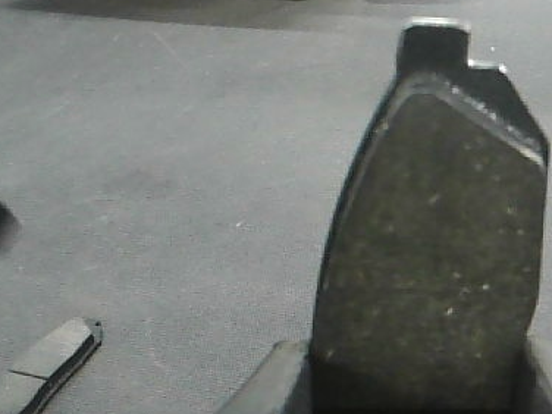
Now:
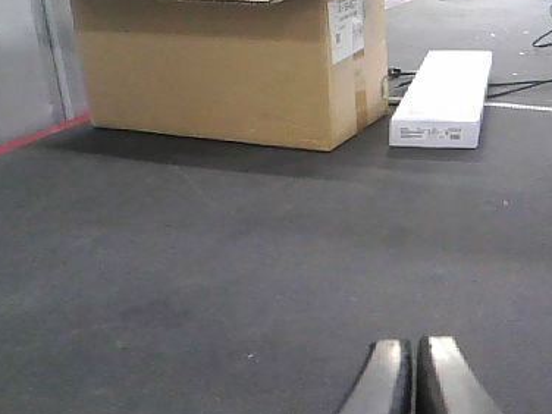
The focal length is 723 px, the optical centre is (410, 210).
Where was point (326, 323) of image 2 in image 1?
[312, 187]
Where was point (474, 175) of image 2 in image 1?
[459, 18]
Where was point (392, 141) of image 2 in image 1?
out of view
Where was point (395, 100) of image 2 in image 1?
out of view
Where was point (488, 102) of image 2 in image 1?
out of view
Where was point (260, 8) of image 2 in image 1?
out of view
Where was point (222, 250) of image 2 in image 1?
[200, 114]
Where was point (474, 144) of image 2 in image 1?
out of view
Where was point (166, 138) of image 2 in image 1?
out of view
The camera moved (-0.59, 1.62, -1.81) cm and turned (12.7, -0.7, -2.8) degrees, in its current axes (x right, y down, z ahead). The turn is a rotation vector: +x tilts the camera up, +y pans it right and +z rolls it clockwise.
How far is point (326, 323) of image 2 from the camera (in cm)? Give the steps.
Match in image 1: (312, 187)
Lens distortion: small
With the camera's turn undone = (312, 187) rotated by (-12.7, 0.7, 2.8) degrees = (317, 344)
Shift in y = 344 - 323 = 21 px
Pixels from centre = 344 - 210 = 134 px
Depth = (focal length * move down - pixels from centre * move ahead) / shift = (723 * 1.62 - 134 * (-1.81)) / 21 = (1171.26 - (-242.54)) / 21 = 1413.8 / 21 = 67.3 cm
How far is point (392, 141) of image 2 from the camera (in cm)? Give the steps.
Match in image 1: out of view, so can't triangulate
Estimated depth ~ 114.5 cm
